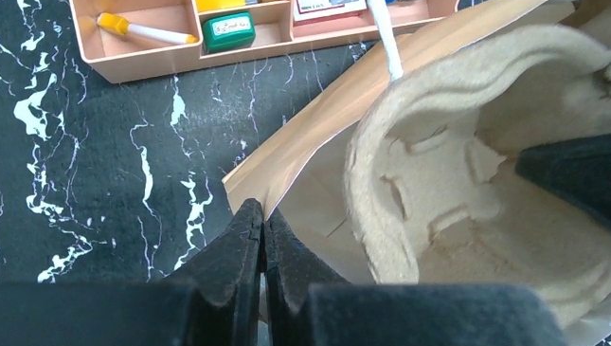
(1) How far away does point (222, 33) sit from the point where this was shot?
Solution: 31.3 cm
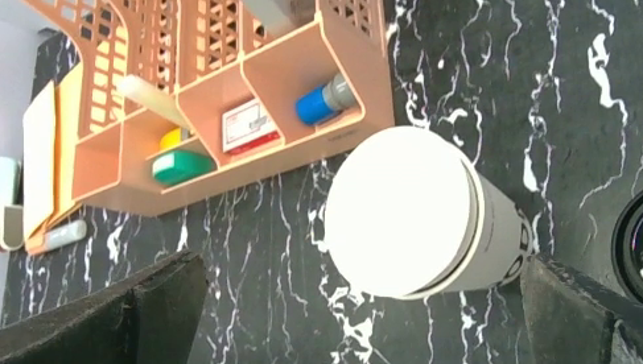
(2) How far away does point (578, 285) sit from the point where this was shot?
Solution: 11.1 cm
